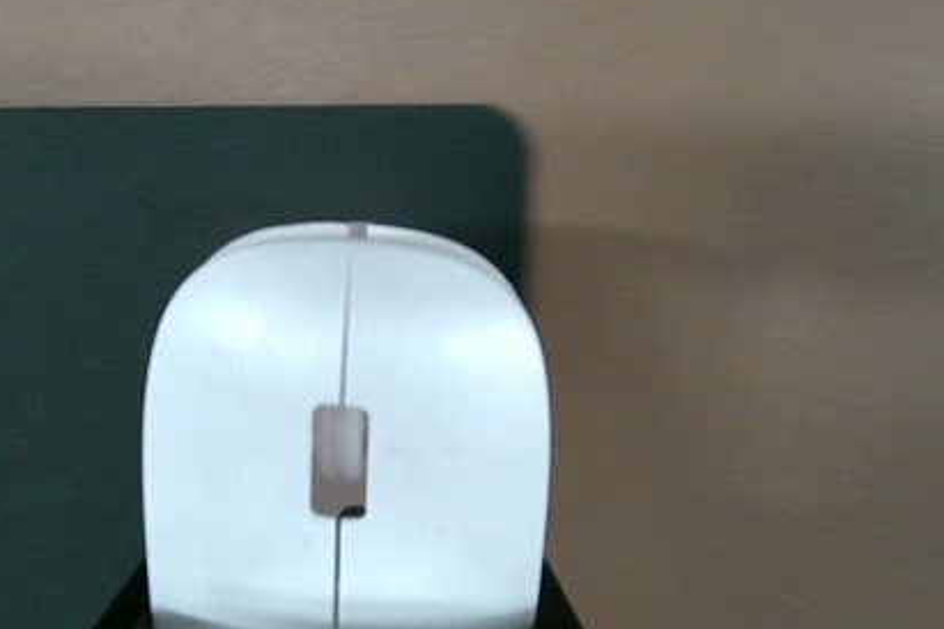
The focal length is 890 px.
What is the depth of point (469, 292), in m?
0.117
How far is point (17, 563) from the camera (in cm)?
22.0
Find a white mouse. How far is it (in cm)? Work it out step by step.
Position in the image: (345, 386)
Edge pixels: (145, 527), (543, 527)
Apparent size = 543 - 145 = 398 px
Real size ≈ 5.6 cm
Depth = focal length · real size / apparent size = 890 · 5.6 / 398 = 12.5 cm
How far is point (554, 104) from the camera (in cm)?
17.9
